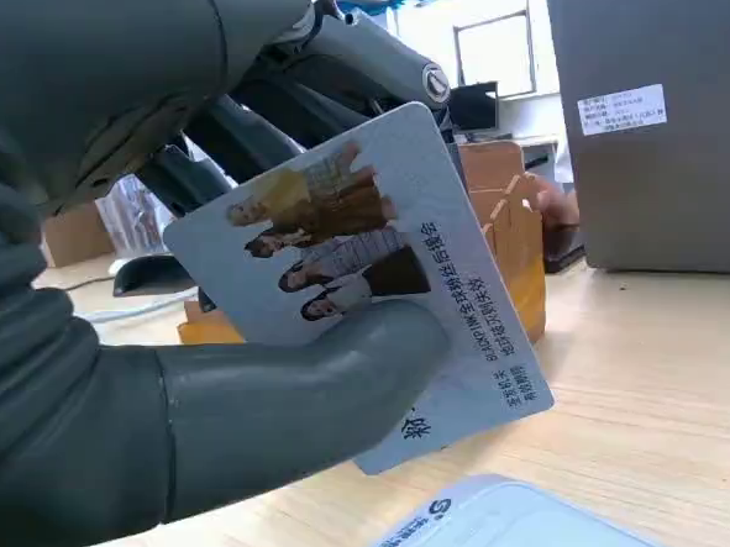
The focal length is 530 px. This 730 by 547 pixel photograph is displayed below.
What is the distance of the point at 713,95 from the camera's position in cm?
35.1

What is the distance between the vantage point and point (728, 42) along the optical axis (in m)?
0.335

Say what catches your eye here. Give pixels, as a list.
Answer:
- card [363, 285]

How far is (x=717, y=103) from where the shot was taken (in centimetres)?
35.1

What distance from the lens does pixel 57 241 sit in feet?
3.403

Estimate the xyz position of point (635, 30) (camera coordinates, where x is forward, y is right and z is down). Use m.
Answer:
(0.367, 0.196, -0.177)

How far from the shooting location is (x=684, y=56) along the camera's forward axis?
35.3 cm

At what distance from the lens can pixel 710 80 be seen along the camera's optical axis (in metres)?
0.349

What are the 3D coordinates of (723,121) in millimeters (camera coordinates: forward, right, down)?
(353, 255, -109)

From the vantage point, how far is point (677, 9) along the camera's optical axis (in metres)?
0.346

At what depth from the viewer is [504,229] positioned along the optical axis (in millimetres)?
300
